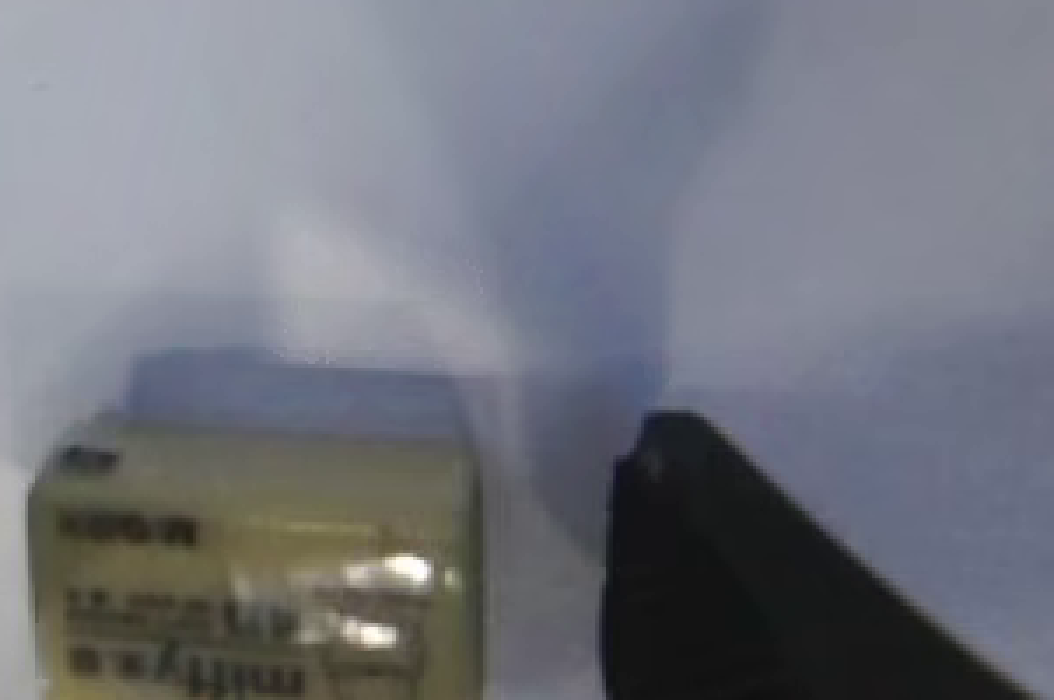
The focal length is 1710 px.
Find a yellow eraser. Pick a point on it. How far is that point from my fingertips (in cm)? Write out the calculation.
Where the fingertips would meet: pixel (275, 469), depth ≈ 12.1 cm
Yellow eraser: pixel (267, 600), depth ≈ 12.1 cm
Forward = object depth - fingertip depth = 12.1 - 12.1 = 0.0 cm
Right of the fingertips ≈ -0.1 cm
Down from the fingertips ≈ 0.9 cm
Total distance = √(forward² + right² + down²) = √(0.0² + (-0.1)² + 0.9²) = 0.9 cm
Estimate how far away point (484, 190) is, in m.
0.121
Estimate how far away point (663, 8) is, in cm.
11.4
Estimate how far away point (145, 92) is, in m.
0.124
